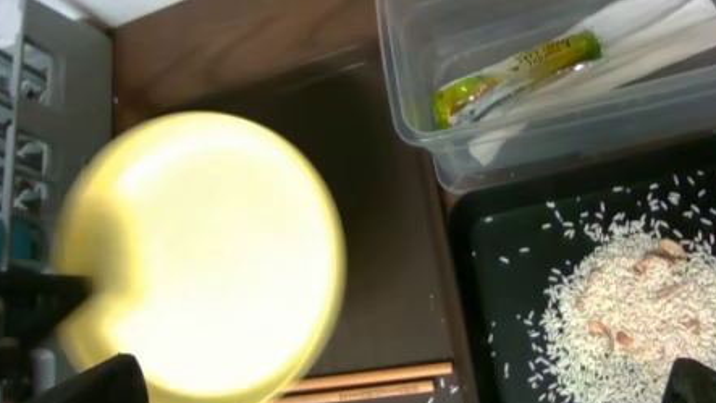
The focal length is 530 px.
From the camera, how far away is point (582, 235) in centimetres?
36.8

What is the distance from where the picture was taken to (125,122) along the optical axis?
0.561 meters

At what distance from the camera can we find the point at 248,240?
1.062 feet

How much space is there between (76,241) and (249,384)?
0.473 feet

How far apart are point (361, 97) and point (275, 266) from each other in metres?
0.206

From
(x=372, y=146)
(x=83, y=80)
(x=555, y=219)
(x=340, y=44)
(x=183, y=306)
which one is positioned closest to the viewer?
(x=183, y=306)

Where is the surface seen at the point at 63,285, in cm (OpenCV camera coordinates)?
(-18.1, 5.2, 33.7)

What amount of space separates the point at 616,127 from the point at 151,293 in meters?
0.336

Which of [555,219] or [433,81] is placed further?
[433,81]

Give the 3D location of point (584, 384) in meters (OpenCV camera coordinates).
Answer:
(0.154, 0.124, 0.341)

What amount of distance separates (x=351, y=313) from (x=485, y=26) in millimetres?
251

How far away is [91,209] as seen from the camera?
0.346 metres

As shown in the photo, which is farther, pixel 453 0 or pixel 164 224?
pixel 453 0

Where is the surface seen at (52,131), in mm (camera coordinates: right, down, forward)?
(-275, -63, 495)

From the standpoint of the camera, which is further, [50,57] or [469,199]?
[50,57]

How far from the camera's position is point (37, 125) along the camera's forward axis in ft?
1.583

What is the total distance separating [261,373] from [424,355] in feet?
0.426

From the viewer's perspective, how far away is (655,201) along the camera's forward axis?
357 millimetres

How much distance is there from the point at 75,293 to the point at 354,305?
192mm

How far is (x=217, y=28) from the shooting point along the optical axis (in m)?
0.554

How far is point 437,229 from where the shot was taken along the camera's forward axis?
406mm

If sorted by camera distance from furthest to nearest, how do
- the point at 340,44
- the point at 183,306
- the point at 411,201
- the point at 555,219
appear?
the point at 340,44
the point at 411,201
the point at 555,219
the point at 183,306

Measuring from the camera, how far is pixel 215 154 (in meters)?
0.335
